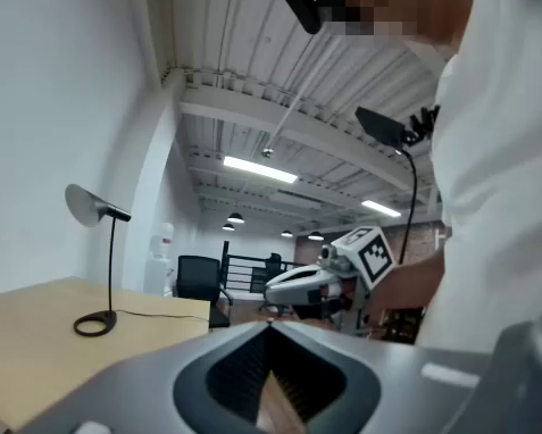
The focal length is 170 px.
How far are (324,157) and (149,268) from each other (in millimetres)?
3127

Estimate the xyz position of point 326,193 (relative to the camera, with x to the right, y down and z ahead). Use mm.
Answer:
(1376, -589, 4217)

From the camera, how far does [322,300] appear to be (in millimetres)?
218

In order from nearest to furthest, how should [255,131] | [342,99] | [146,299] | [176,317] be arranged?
[176,317], [146,299], [342,99], [255,131]

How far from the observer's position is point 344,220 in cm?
501.5

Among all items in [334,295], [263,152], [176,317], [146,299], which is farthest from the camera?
[263,152]

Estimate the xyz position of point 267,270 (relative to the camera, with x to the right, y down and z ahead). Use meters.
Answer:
(-0.055, 1.016, 3.122)

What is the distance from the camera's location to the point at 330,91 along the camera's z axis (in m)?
1.666

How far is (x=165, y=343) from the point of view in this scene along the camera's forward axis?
0.416m

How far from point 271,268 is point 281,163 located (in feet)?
6.776

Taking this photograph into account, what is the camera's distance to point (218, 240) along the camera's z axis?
13.947ft

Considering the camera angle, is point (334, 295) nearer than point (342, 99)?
Yes

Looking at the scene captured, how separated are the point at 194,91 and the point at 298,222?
404.4cm

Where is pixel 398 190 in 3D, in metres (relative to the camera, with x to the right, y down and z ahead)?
(2.903, -0.670, 3.524)

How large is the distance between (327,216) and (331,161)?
2154mm

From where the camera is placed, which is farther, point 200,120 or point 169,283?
point 200,120

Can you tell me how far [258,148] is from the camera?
9.696 feet

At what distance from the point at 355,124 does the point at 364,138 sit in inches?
12.63

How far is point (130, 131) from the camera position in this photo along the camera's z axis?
3.810 feet

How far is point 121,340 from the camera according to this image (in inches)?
13.53

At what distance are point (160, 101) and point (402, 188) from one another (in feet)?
12.004

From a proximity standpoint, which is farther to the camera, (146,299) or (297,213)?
(297,213)

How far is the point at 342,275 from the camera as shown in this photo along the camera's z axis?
218 millimetres
